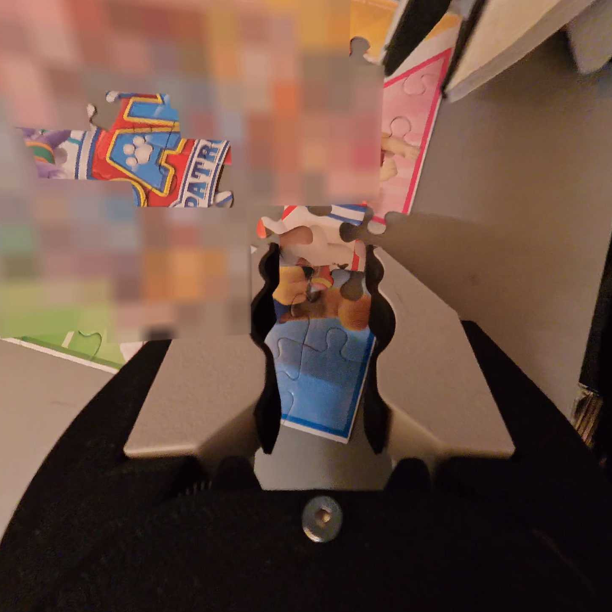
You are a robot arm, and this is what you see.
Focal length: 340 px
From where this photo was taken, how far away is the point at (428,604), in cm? roughly 4 cm
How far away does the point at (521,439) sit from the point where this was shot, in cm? roughly 6 cm
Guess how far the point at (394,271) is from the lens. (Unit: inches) roughly 4 in
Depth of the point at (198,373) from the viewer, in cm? roughly 8 cm
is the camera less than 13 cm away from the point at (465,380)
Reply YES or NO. YES
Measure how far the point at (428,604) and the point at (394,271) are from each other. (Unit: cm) roughly 9 cm
